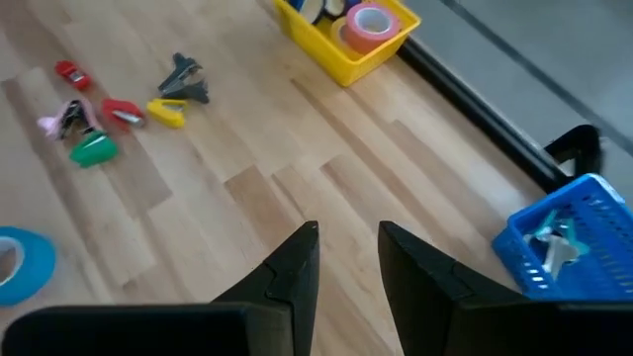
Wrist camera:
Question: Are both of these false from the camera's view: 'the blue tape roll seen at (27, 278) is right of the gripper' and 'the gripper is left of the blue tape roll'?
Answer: Yes

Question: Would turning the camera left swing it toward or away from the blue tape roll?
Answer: Toward

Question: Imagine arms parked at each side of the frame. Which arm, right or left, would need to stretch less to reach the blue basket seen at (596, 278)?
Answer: Right

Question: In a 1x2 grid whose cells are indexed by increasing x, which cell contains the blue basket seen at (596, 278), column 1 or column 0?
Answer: Column 1

